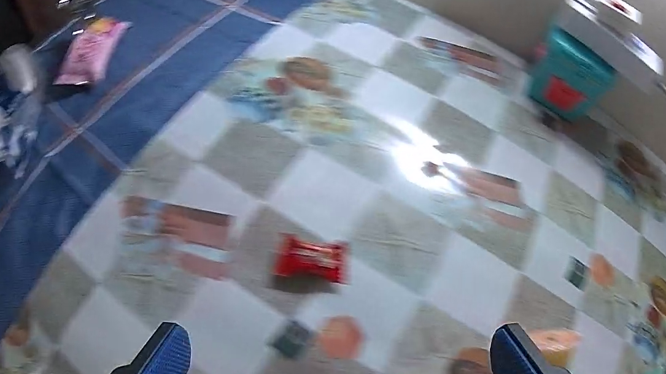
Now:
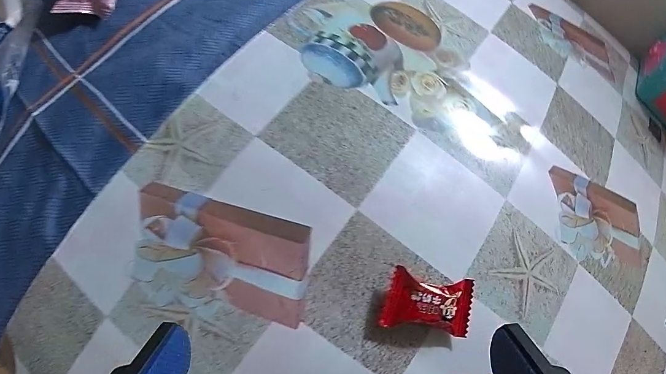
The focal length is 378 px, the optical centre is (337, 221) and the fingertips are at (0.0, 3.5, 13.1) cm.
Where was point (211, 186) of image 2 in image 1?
[168, 195]
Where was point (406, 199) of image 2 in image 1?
[299, 192]
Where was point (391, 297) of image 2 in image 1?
[282, 254]
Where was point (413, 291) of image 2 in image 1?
[297, 248]
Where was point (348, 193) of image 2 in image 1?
[256, 192]
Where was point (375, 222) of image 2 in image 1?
[275, 209]
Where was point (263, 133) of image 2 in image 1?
[201, 159]
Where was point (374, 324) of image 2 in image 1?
[272, 275]
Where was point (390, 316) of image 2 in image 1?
[281, 268]
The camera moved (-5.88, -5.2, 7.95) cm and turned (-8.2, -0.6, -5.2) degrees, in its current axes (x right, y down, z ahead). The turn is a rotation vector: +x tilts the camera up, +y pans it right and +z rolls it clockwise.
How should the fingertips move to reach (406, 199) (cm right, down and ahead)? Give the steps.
In image 1: (299, 192)
Lens distortion: small
With the camera's turn undone = (299, 192) rotated by (8.2, 0.6, 5.2) degrees = (308, 133)
Disparity in x = 308 - 406 = -98 px
Pixels from centre = 308 - 337 = -29 px
Depth = (focal length * move right - pixels from centre * move ahead) / disparity = (378 * (-5.88) - (-29) * 7.95) / (-98) = (-2222.64 - (-230.55)) / (-98) = -1992.09 / (-98) = 20.3 cm
Right of the camera = (x - centre x) * depth / focal length = (406 - 337) * 20.3 / 378 = 3.7 cm
Down from the camera = (y - centre y) * depth / focal length = (199 - 221) * 20.3 / 378 = -1.2 cm
Offset = (right, down, depth) - fingertips = (3.7, -1.2, 20.3) - (0.0, 3.5, 13.1) = (3.7, -4.7, 7.2) cm
Is that point where the fingertips would close? no
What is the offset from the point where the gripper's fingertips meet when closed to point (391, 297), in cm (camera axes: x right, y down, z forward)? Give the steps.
In image 1: (282, 254)
Lens distortion: small
With the camera's turn undone = (282, 254) rotated by (8.2, 0.6, 5.2) degrees = (286, 195)
Disparity in x = 286 - 391 = -105 px
Pixels from centre = 286 - 337 = -51 px
Depth = (focal length * move right - pixels from centre * move ahead) / disparity = (378 * (-5.88) - (-51) * 7.95) / (-105) = (-2222.64 - (-405.45)) / (-105) = -1817.19 / (-105) = 17.3 cm
Right of the camera = (x - centre x) * depth / focal length = (391 - 337) * 17.3 / 378 = 2.5 cm
Down from the camera = (y - centre y) * depth / focal length = (297 - 221) * 17.3 / 378 = 3.5 cm
Offset = (right, down, depth) - fingertips = (2.5, 3.5, 17.3) - (0.0, 3.5, 13.1) = (2.5, 0.0, 4.2) cm
Is that point where the fingertips would close? no
